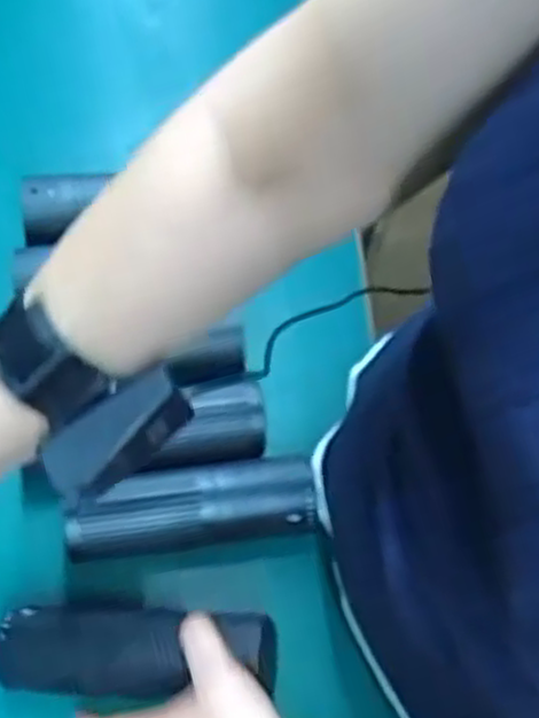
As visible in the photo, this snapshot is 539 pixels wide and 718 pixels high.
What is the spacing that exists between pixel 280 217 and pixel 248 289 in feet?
0.12

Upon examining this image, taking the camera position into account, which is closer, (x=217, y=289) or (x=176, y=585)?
(x=217, y=289)

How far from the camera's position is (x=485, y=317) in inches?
10.40

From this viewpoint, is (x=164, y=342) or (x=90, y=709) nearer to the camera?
(x=164, y=342)

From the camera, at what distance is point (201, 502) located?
52.3cm

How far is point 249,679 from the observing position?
1.301 feet

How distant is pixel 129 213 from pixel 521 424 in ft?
0.63

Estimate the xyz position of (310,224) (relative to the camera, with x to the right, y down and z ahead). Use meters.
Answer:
(0.016, -0.056, 0.378)

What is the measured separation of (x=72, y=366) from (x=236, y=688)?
0.584 feet

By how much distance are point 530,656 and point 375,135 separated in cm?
21.7

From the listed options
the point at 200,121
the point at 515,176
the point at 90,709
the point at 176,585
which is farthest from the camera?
the point at 176,585

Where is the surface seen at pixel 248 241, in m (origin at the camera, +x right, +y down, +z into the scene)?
(-0.010, -0.048, 0.368)

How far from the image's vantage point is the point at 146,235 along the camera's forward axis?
0.36 m

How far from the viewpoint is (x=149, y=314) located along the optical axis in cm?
37.0

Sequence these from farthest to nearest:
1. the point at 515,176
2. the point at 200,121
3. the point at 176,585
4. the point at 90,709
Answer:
the point at 176,585 → the point at 90,709 → the point at 200,121 → the point at 515,176

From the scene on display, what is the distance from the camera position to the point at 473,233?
26.9 cm

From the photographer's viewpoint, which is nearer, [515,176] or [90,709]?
[515,176]

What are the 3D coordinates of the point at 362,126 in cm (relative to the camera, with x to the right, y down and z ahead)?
(3.6, -9.0, 35.8)

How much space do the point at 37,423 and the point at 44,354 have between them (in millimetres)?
39

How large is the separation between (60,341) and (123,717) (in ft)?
0.70

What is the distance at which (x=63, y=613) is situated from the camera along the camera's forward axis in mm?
473

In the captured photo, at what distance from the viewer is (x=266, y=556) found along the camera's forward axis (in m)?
0.56

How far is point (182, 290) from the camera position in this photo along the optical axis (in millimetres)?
370
